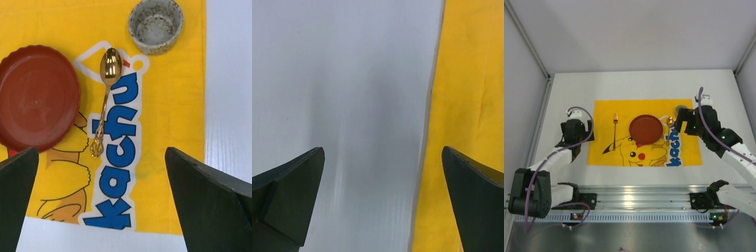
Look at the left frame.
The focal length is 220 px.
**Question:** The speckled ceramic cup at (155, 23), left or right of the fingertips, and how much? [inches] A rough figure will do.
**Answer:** 3 in right

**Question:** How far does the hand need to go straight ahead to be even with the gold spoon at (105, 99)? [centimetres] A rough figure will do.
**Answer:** 16 cm

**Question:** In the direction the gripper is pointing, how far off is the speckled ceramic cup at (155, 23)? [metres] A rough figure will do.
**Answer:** 0.23 m

